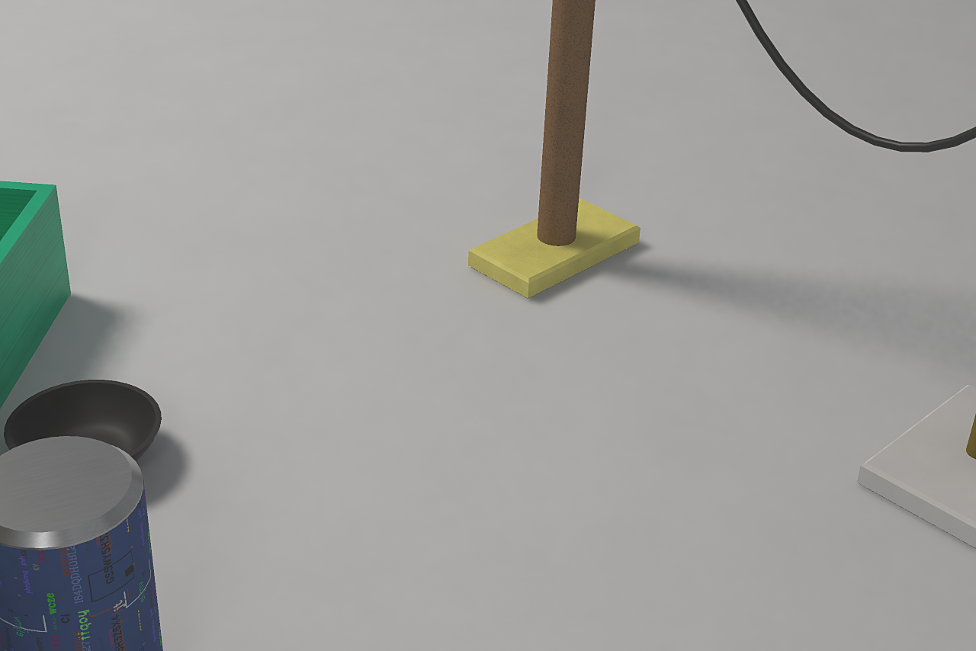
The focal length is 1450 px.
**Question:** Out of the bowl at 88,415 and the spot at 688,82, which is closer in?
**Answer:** bowl at 88,415

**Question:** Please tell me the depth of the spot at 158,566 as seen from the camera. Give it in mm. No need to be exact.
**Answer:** 695

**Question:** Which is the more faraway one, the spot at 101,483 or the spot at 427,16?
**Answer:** spot at 427,16

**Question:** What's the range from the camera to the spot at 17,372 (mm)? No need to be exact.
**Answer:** 817

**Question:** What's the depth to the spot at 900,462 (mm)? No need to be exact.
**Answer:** 762

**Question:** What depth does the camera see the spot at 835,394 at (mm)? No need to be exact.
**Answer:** 838

